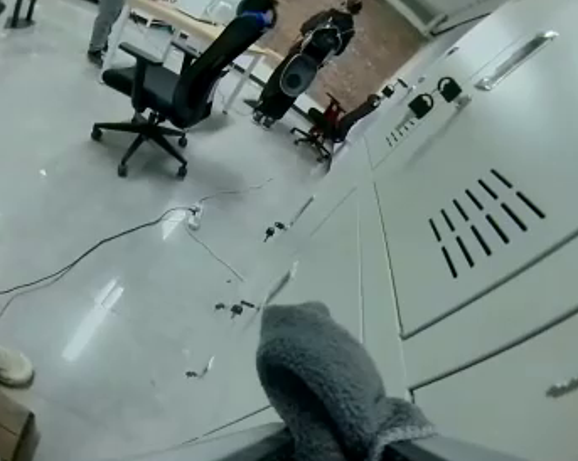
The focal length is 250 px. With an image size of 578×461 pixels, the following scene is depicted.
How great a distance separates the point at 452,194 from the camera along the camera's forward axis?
0.172 metres

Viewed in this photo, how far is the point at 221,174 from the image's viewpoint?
2038mm

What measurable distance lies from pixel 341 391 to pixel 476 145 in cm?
21.8

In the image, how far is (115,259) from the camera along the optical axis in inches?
43.08

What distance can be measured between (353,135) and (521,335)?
4.037m

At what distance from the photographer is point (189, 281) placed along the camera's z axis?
1219 millimetres

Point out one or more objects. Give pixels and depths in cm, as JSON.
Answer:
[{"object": "grey cloth", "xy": [314, 387], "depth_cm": 7.7}, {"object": "office chair", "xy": [176, 81], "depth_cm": 131.2}]

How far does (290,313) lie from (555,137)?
191 millimetres

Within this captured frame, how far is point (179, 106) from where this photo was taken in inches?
55.30

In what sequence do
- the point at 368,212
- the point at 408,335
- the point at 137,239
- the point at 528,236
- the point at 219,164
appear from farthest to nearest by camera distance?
the point at 219,164, the point at 137,239, the point at 368,212, the point at 408,335, the point at 528,236

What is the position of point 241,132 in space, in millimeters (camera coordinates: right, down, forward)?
(-522, -1076, 2846)

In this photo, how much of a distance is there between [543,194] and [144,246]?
1.411 m

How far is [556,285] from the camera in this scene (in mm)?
69

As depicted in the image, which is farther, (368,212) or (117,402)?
(117,402)

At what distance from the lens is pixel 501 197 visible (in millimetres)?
126

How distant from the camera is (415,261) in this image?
0.541 feet

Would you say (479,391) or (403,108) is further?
(403,108)

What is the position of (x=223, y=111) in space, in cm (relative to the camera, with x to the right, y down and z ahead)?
(-77.3, -138.2, 299.0)
